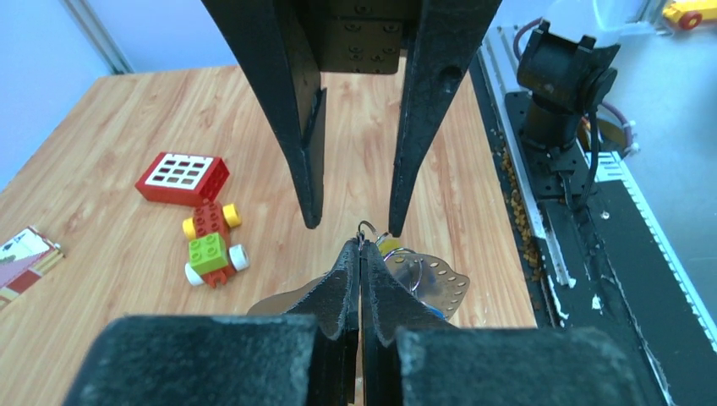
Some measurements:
How far off is the point at (278,250) from whoever took this picture? I need it in cm. Number only.
=> 41.9
What margin of depth does the point at (138,90) have over the point at (371,182)? I need it in cm. Number only.
=> 20.0
Which sits further from the lens, the point at (155,244) or the point at (82,109)?
=> point at (82,109)
